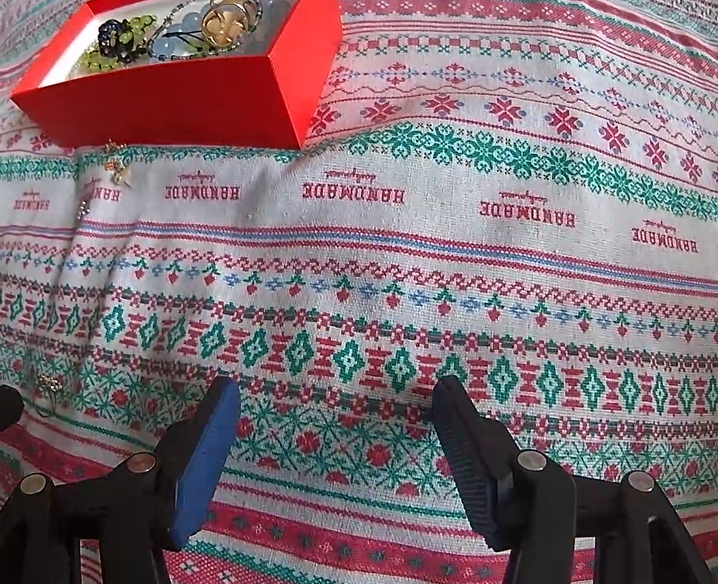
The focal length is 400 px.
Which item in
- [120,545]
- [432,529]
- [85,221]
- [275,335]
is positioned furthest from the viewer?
[85,221]

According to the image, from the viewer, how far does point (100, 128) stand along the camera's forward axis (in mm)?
174

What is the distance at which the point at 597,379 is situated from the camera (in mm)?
125

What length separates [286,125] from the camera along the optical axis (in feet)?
0.517

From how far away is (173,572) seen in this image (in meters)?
0.109

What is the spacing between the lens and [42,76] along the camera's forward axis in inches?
6.31

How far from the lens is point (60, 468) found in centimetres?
12.5

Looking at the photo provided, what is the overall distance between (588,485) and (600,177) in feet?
0.441

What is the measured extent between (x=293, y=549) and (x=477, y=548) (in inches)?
2.41

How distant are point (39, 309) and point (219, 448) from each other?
0.519 ft

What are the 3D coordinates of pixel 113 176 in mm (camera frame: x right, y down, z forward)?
(-128, -61, 173)

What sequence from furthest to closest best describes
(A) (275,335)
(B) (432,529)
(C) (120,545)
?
(A) (275,335), (B) (432,529), (C) (120,545)

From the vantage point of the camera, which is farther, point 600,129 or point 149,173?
point 149,173

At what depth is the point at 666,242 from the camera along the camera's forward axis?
13.7cm

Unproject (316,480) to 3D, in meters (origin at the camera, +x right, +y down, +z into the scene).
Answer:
(-0.013, 0.060, 0.115)

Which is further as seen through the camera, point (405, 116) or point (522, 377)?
point (405, 116)

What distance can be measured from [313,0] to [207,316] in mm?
147

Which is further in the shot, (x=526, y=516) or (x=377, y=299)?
(x=377, y=299)

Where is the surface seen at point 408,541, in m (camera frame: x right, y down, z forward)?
(0.017, 0.081, 0.109)

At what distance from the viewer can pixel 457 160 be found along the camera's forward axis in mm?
153

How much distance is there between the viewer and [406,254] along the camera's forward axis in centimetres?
14.7

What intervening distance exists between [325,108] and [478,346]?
13.0cm
